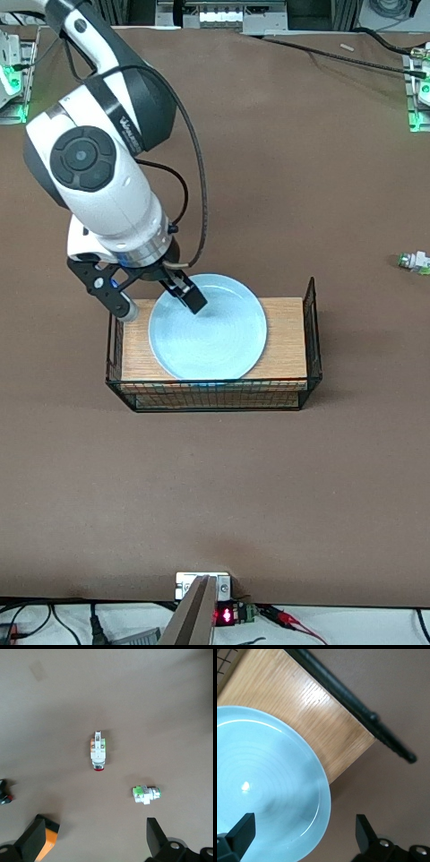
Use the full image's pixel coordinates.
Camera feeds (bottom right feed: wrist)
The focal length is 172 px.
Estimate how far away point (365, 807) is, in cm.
35.9
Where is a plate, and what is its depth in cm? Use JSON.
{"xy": [251, 782], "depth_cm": 18.5}
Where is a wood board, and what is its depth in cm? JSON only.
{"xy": [322, 724], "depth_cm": 16.2}
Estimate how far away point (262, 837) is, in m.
0.20
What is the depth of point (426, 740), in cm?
30.8
